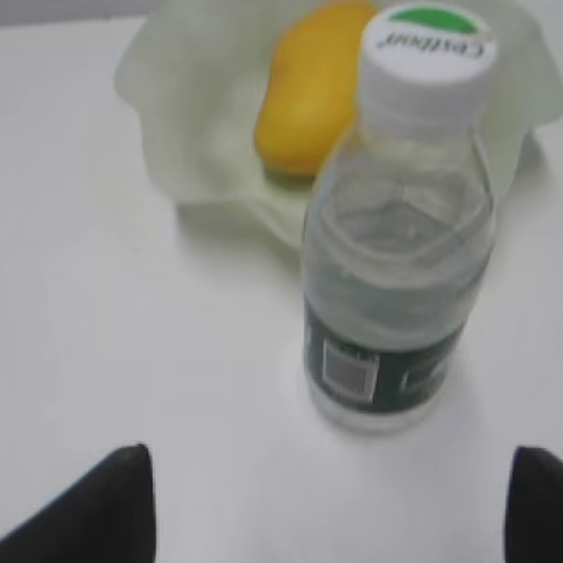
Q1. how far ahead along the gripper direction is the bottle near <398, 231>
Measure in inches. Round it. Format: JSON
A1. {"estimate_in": 3}

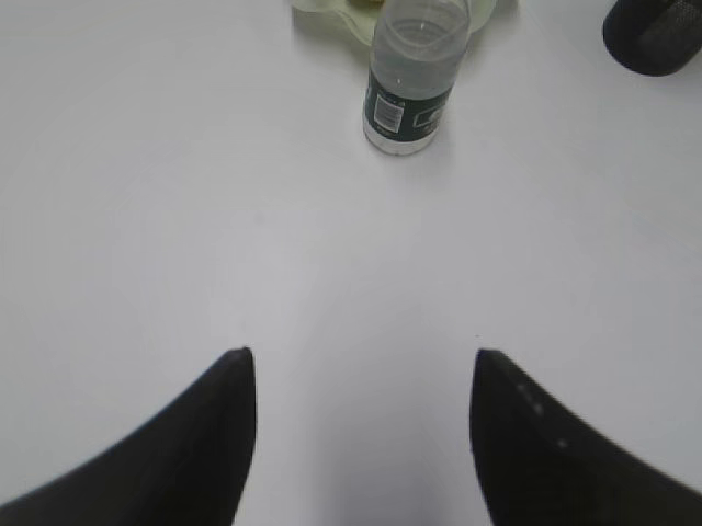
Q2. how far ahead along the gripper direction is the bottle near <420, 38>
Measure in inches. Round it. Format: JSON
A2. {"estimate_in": 9}

